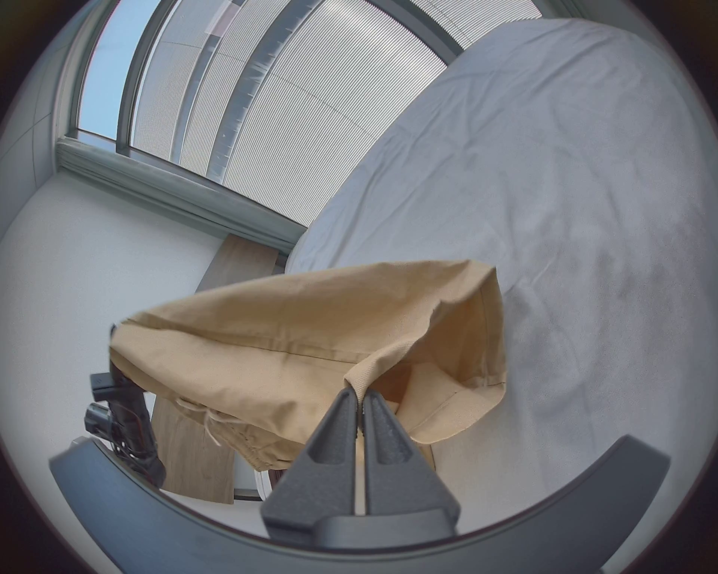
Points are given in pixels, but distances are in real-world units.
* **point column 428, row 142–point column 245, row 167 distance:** 43.4 inches
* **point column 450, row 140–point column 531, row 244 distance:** 13.0 inches
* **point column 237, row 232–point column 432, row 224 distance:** 51.5 inches
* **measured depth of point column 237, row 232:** 46.1 inches
